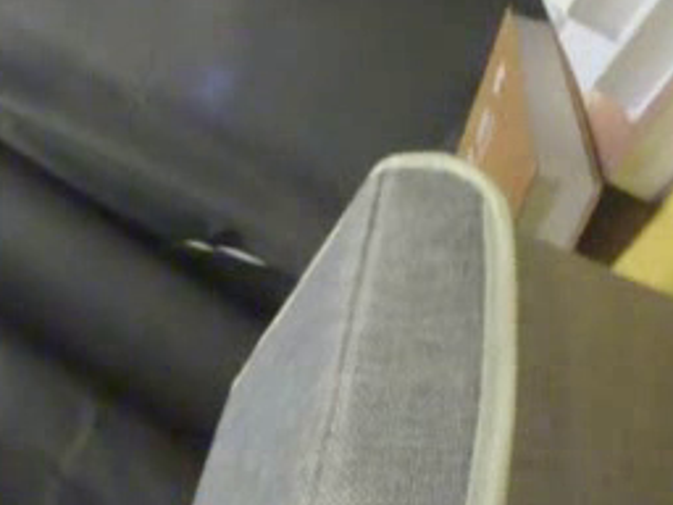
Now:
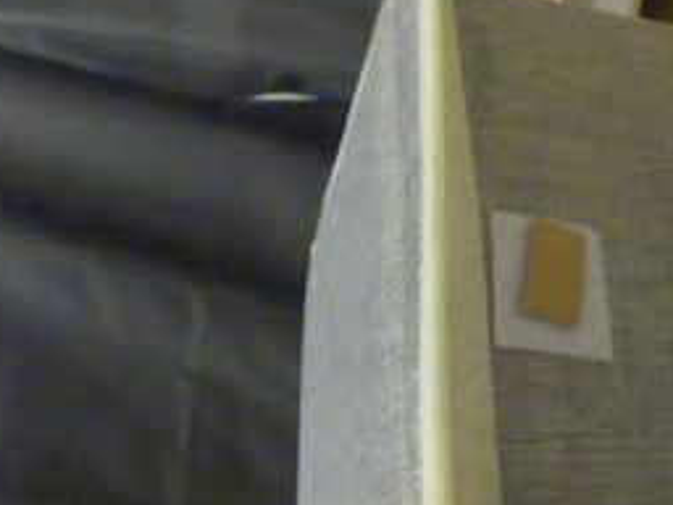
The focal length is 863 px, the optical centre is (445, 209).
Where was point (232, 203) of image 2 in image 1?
[147, 334]
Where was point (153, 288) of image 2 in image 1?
[40, 388]
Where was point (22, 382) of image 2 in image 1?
out of view
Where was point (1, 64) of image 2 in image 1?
out of view
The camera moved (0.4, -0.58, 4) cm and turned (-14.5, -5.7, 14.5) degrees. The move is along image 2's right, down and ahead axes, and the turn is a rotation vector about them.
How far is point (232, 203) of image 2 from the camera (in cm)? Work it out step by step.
In image 1: (147, 334)
Lens distortion: too large to triangulate
Depth by eye ≈ 106.0 cm
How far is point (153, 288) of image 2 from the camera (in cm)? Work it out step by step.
In image 1: (40, 388)
Lens distortion: too large to triangulate
Depth by eye ≈ 96.3 cm
